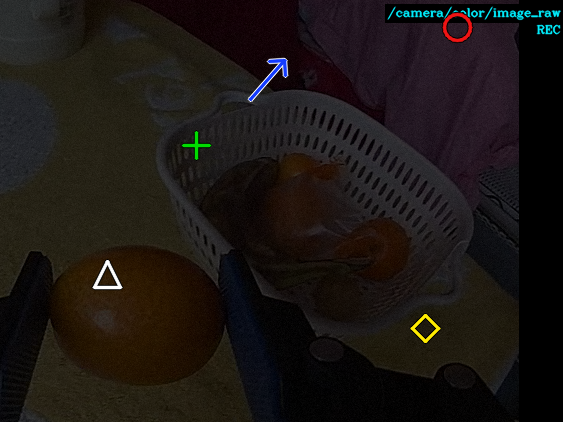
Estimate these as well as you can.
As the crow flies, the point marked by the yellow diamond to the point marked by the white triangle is 0.243 m.
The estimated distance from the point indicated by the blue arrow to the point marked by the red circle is 0.524 m.
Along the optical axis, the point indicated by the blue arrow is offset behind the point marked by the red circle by 0.307 m.
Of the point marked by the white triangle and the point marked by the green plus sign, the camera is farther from the point marked by the green plus sign.
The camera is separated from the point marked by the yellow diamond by 0.286 m.
